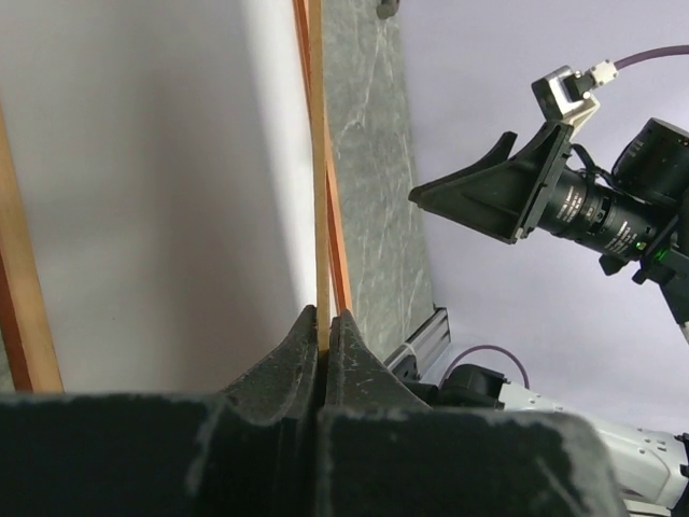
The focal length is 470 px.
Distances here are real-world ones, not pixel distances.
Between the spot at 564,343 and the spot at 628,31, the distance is 48.2 cm.
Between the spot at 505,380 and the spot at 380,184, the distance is 30.7 cm.
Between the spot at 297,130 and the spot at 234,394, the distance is 43.6 cm.
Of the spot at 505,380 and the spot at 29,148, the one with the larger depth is the spot at 505,380.
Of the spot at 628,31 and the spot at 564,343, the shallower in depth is the spot at 628,31.
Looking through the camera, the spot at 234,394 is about 8.0 cm away.
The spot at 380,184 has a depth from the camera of 65.6 cm.
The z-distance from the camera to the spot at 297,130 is 48.6 cm.
